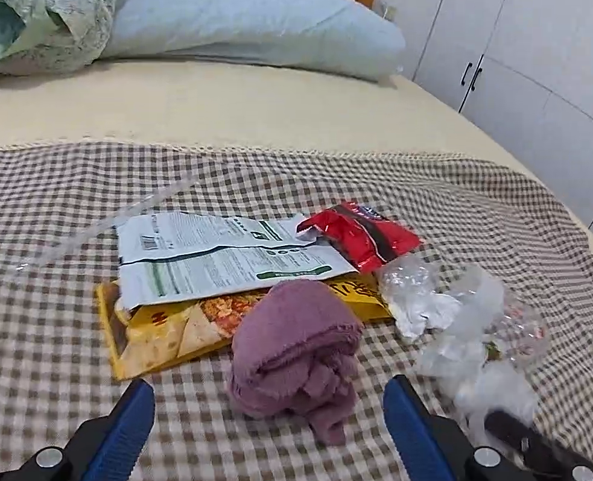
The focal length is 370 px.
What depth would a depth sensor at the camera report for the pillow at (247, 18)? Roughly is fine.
79 centimetres

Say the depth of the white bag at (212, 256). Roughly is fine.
27 centimetres

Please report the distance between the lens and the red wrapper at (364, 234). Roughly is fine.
29 centimetres

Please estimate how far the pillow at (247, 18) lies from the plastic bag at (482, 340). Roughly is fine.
86 centimetres

